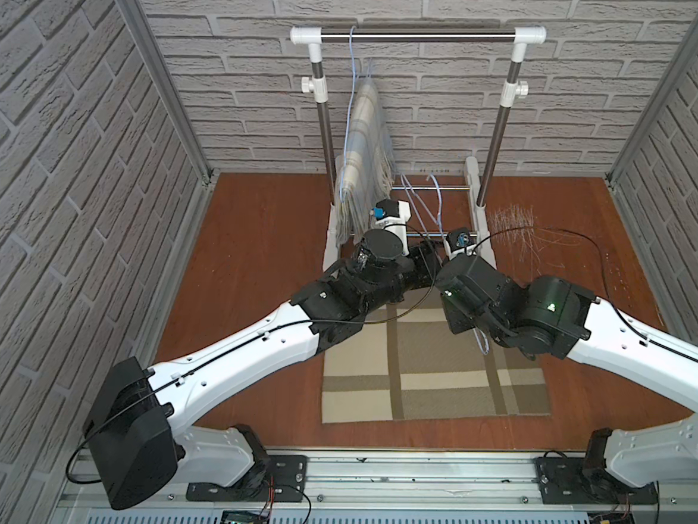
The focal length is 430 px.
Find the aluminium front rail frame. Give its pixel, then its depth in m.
(484, 509), 0.714 m
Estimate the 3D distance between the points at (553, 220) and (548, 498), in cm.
63.7
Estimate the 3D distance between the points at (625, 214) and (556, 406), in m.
0.628
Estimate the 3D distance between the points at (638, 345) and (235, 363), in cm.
42.5
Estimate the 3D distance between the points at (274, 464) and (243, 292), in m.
0.378
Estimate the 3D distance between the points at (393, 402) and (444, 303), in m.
0.319
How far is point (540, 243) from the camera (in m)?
1.087
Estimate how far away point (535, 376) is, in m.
0.865
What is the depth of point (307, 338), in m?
0.511
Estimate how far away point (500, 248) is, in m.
1.070
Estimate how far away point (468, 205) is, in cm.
115.4
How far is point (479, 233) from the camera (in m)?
1.052
